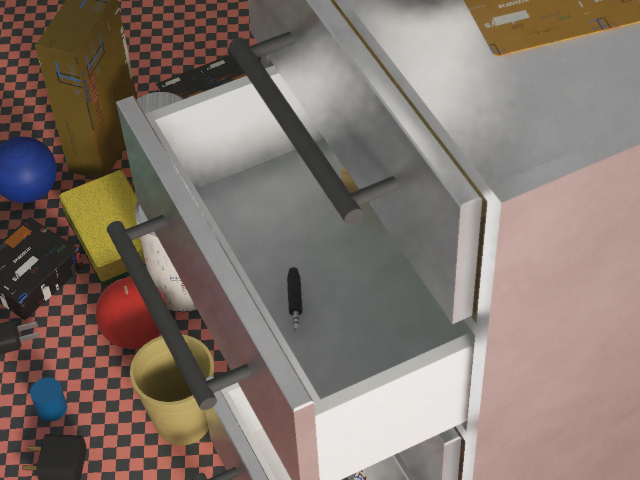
For the charger seen at column 59, row 457 and the surface at column 333, row 384, which is farther from the camera?
=> charger seen at column 59, row 457
Can you tell how far the cup seen at column 170, row 386 is from the camera (m)? Roughly is fine. Leave out the unit.
=> 1.2
depth of the surface at column 307, row 417
Give it in m. Roughly is fine. Leave out the unit.
=> 0.7
Please tell me the depth of the surface at column 34, row 198 as seen from the camera. Give it in m. Roughly is fine. Leave out the unit.
=> 1.4
Estimate the distance between the camera and the surface at column 253, row 476. Give it in m. Roughly is fine. Leave out the unit.
=> 1.1
depth from camera for the ball seen at column 26, row 169
Give it in m. Roughly is fine. Leave out the unit.
=> 1.4
